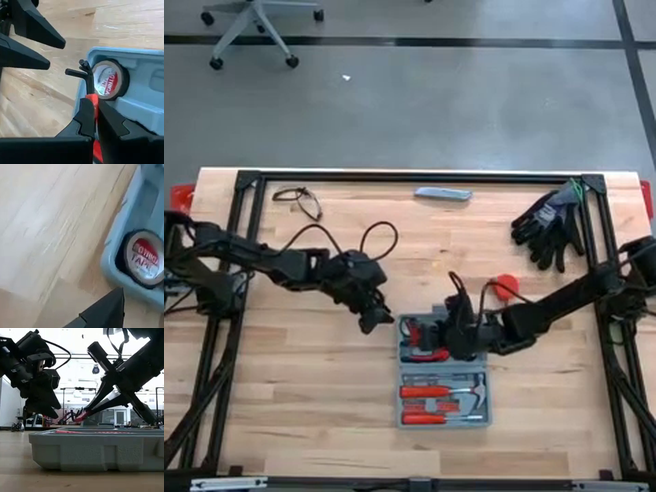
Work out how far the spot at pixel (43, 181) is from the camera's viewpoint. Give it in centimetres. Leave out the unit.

15.6

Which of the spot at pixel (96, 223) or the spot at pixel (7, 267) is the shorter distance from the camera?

spot at pixel (7, 267)

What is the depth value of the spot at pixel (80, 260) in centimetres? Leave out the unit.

15.3

